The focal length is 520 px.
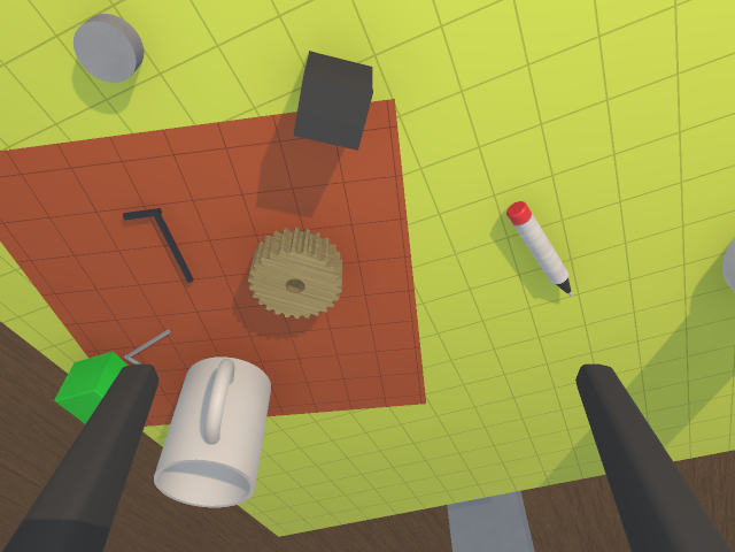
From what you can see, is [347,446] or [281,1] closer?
[281,1]

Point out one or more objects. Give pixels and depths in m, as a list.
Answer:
- hex key [165,234]: 0.314 m
- mug [213,443]: 0.340 m
- block [333,100]: 0.230 m
- marker [539,245]: 0.310 m
- gear [296,262]: 0.306 m
- cap [108,47]: 0.235 m

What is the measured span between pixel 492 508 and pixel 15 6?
5.092ft

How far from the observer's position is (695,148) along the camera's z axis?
0.282 metres

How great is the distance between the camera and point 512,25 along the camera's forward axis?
0.241m

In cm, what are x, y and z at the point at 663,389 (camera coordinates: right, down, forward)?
(23.9, 9.2, 42.4)

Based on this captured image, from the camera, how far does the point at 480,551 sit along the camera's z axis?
141.2 cm

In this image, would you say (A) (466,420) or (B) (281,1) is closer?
(B) (281,1)

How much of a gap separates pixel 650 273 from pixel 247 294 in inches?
10.47

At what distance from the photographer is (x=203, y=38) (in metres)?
0.244

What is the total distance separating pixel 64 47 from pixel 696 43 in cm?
29.7

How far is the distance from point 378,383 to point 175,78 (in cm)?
26.4

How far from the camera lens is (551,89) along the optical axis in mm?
260

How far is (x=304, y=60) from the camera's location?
251 millimetres

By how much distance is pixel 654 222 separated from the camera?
0.314m

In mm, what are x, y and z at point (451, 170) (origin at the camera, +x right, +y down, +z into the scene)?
(47, -58, 291)

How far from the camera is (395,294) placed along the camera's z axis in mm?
353

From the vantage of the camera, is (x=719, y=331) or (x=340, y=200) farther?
(x=719, y=331)
